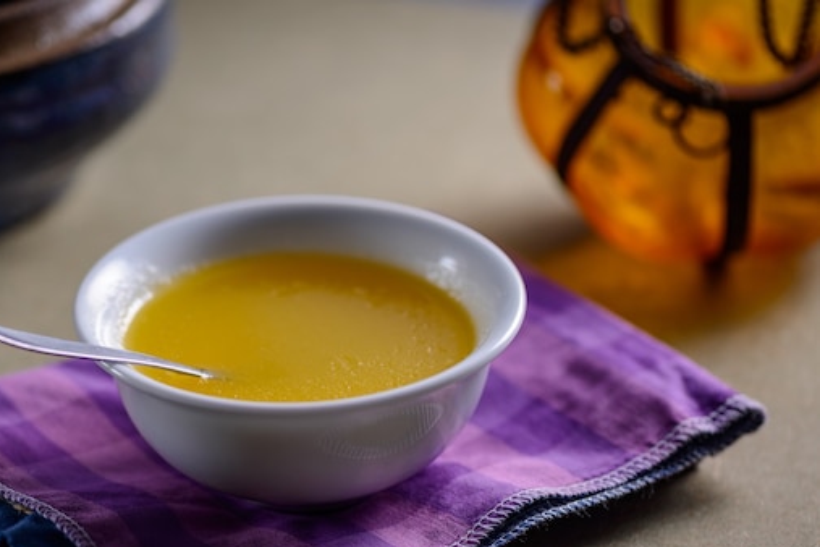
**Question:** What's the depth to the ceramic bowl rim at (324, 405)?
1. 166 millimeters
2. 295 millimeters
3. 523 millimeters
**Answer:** 3

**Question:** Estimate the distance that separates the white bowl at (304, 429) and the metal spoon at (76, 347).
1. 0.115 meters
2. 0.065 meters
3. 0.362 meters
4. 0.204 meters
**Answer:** 2

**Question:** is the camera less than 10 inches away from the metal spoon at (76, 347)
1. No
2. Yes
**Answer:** 1

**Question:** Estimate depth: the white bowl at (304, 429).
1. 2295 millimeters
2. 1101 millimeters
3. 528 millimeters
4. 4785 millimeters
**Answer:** 3

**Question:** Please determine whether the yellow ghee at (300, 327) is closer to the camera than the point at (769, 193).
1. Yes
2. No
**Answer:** 1

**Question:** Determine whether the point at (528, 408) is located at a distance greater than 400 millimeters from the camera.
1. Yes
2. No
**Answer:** 1

